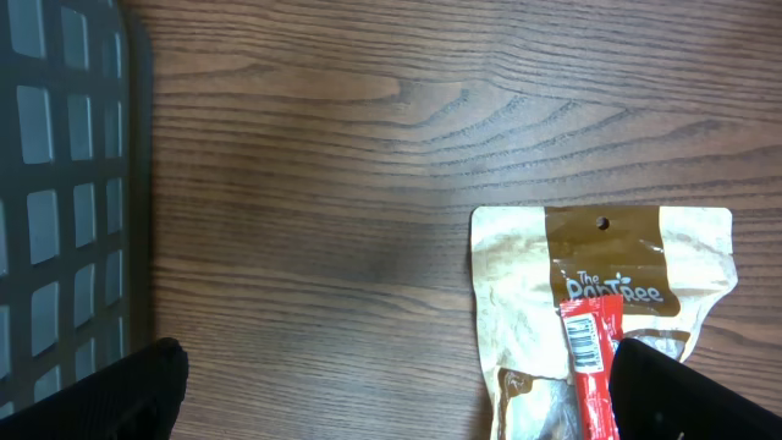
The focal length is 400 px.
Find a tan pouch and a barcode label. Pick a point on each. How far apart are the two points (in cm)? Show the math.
Tan pouch: pixel (648, 254), depth ≈ 23.6 cm
Barcode label: pixel (579, 324), depth ≈ 22.1 cm
Offset across the image ≈ 6.2 cm
Depth offset = 23.6 - 22.1 = 1.5 cm
Total distance = √(offset across the image² + depth offset²) = √(6.2² + 1.5²) = 6.4 cm
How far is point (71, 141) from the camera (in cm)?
15.6
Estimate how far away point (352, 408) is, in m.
0.27
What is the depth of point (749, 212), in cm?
23.9
